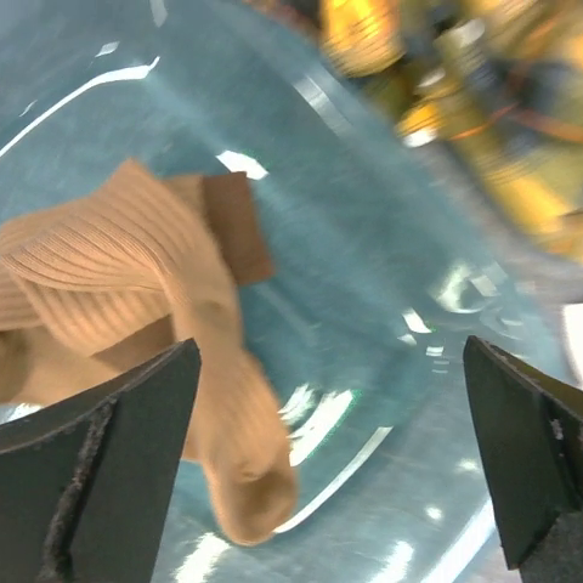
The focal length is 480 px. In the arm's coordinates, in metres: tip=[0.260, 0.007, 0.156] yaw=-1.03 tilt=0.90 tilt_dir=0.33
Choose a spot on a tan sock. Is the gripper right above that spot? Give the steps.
Tan sock: at (98, 279)
Where the gripper would land: (274, 322)
Gap right in the image ~ -0.085 m
Gap up in the image ~ 0.025 m
Image right, in the arm's axes = (cos(yaw), sin(yaw)) = (cos(-1.03), sin(-1.03)) = (0.515, -0.857)
Image up, in the arm's axes = (-sin(yaw), cos(yaw)) = (0.857, 0.515)
Move = gap right * image right + gap up * image up = -0.085 * (0.515, -0.857) + 0.025 * (0.857, 0.515) = (-0.022, 0.086) m
Target = tip + move = (0.260, 0.007) + (-0.022, 0.086) = (0.238, 0.093) m
Length of the move = sqrt((-0.022)**2 + 0.086**2) = 0.089 m
Lined up (within 0.02 m)? 0.089 >= 0.02, so no
